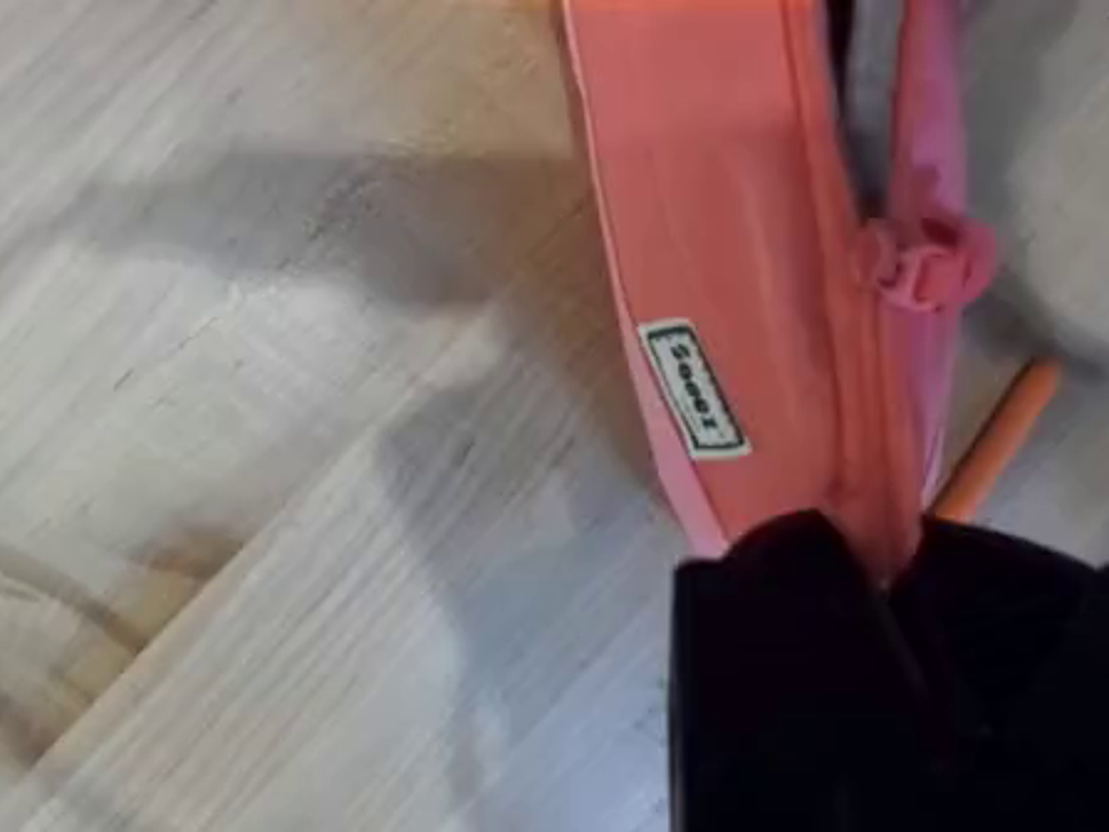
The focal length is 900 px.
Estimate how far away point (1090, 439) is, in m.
0.291
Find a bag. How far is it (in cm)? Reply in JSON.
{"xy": [793, 293], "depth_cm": 17.2}
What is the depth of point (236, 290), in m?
0.221
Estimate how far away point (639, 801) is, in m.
0.266
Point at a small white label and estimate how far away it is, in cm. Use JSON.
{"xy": [716, 442], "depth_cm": 19.6}
